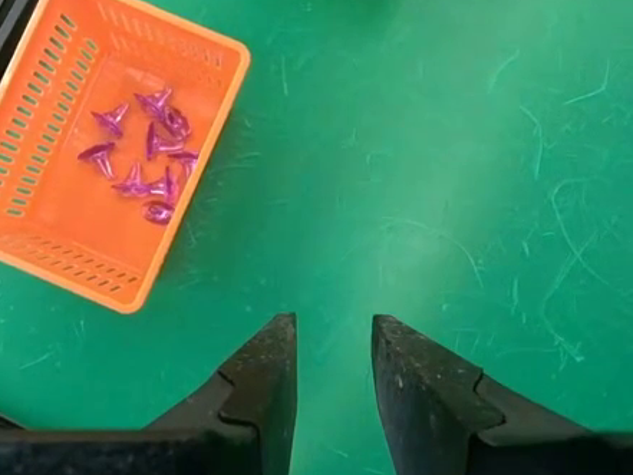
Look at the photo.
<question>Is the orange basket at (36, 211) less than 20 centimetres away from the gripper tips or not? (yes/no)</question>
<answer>No</answer>
